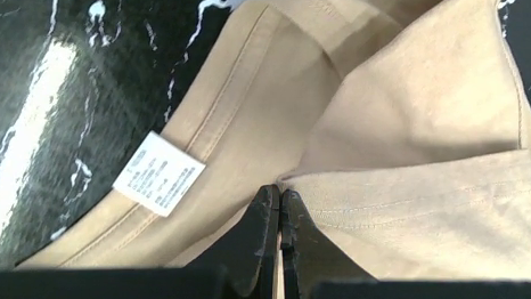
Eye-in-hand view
Q1. So how far is the cloth @ 360,86 from the white care label @ 161,174? A rough figure will do.
A1. 10 cm.

Q2. Looking at the white care label, how wide is it? A rough figure will do.
A2. 3 cm.

Q3. Say the depth of the white care label. A rough figure will do.
A3. 21 cm.

